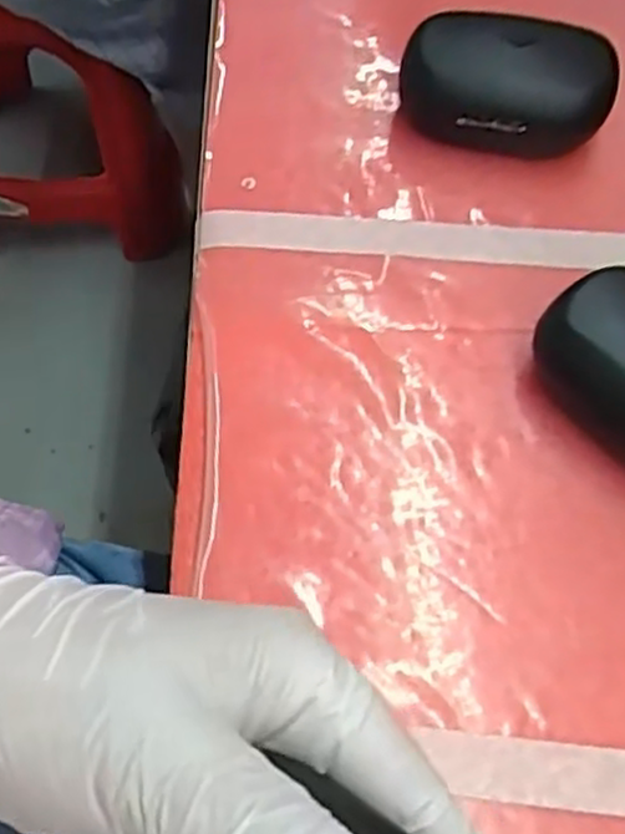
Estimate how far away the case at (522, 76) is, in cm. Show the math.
Opposite edges: (400, 65), (614, 103)
True span ≈ 9.2 cm
Span in the image = √((614 − 400)² + (103 − 65)²) = 217 px
Focal length ≈ 890 px
Depth = focal length × true span / span in the image = 890 × 9.2 / 217 = 37.7 cm
